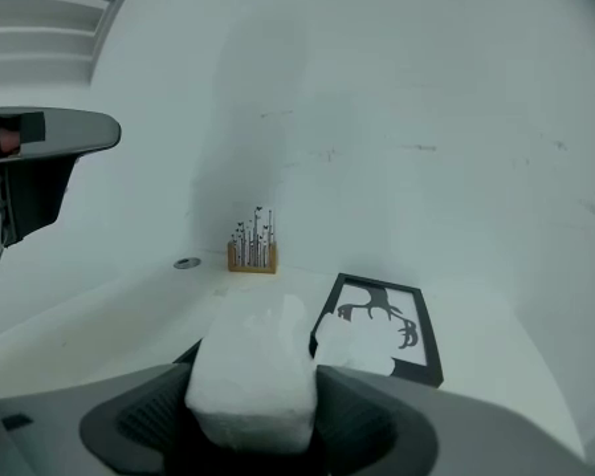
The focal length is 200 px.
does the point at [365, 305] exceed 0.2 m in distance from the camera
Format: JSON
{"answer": true}
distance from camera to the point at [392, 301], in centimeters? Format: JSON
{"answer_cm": 29.0}
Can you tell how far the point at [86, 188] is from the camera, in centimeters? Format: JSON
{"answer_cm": 44.9}
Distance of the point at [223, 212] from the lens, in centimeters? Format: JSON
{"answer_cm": 42.4}
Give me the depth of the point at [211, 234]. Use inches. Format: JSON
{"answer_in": 17.8}
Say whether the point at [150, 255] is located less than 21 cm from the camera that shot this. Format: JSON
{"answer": false}
